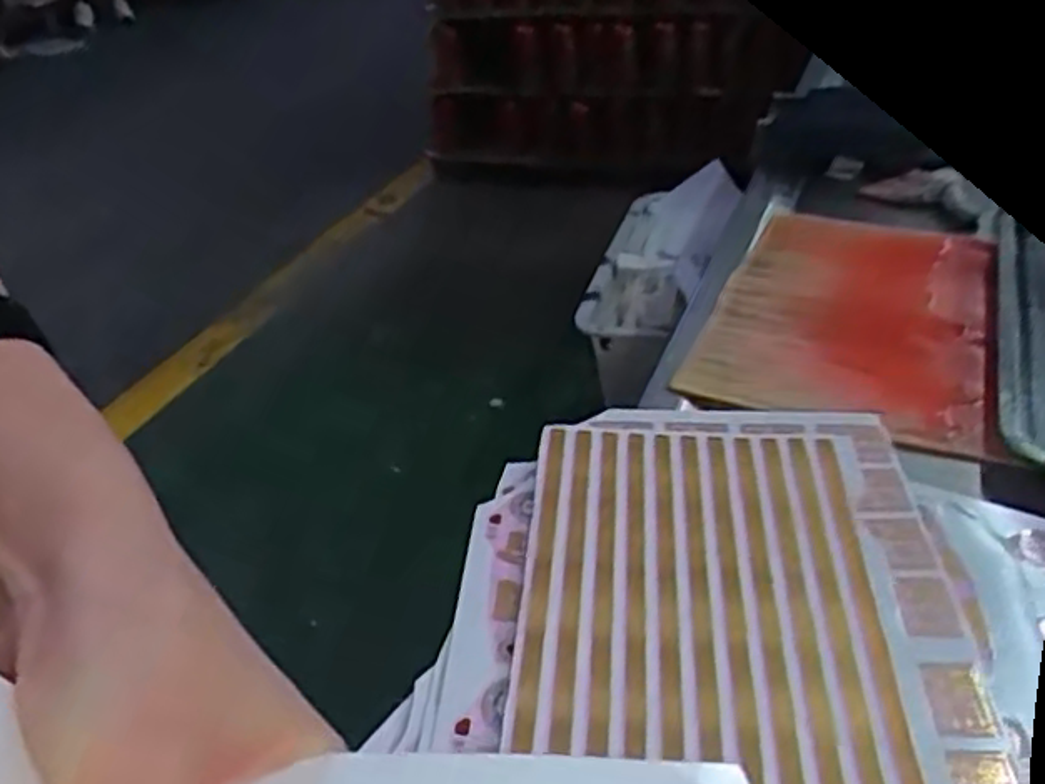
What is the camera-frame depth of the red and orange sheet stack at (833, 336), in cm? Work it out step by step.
Edges: (679, 367), (995, 438)
True span across the view: about 23.5 cm
Span in pixels = sqrt((995 - 679)^2 + (438 - 367)^2) = 324 px
Focal length: about 980 px
Distance = focal length * true span / span in pixels = 980 * 23.5 / 324 = 71.1 cm
